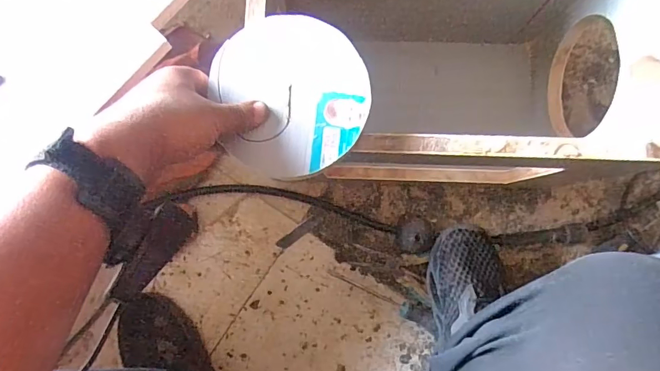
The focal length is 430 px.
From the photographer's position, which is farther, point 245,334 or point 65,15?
point 245,334

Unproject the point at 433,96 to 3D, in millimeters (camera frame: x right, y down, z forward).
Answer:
(159, -137, 672)

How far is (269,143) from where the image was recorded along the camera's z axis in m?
0.369

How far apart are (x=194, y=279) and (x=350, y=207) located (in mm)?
262

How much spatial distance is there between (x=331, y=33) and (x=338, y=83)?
46 millimetres

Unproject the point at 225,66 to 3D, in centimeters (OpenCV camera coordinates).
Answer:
(-9.3, -10.5, 37.5)

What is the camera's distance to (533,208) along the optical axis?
656 mm

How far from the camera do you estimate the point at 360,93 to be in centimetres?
37.4

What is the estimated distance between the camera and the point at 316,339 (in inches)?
25.12

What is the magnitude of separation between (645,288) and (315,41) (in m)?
0.294

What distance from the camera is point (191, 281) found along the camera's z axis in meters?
0.643

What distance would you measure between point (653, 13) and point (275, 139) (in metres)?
0.375

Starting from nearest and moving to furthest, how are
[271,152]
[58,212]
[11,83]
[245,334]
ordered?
1. [58,212]
2. [271,152]
3. [11,83]
4. [245,334]

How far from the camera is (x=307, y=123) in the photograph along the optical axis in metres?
0.370

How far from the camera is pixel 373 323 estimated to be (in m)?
0.639

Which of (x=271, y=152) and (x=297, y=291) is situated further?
(x=297, y=291)

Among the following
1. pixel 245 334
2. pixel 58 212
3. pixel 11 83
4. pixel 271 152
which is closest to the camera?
pixel 58 212

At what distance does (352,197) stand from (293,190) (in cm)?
9.0

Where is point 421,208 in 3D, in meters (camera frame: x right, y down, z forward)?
(0.136, 0.035, 0.653)

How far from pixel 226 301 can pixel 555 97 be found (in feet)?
1.793

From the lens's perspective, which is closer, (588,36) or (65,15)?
(65,15)

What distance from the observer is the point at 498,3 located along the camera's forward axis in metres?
0.597

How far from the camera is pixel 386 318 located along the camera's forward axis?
639 millimetres
